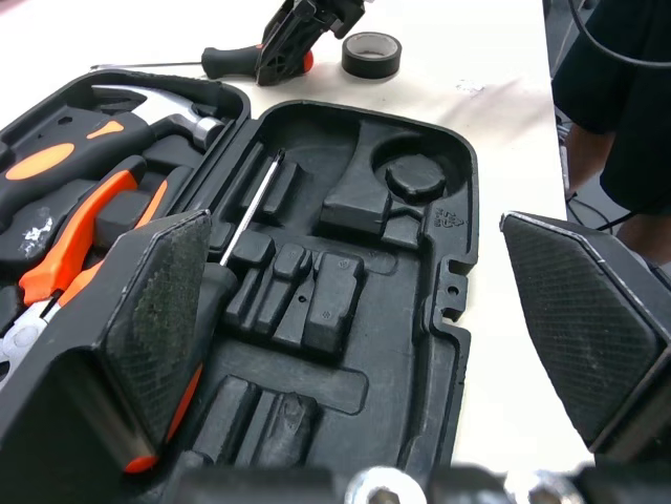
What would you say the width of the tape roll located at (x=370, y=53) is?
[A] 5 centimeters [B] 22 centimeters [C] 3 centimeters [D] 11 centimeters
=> A
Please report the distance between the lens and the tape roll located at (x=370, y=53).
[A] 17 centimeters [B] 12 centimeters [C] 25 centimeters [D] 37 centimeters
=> D
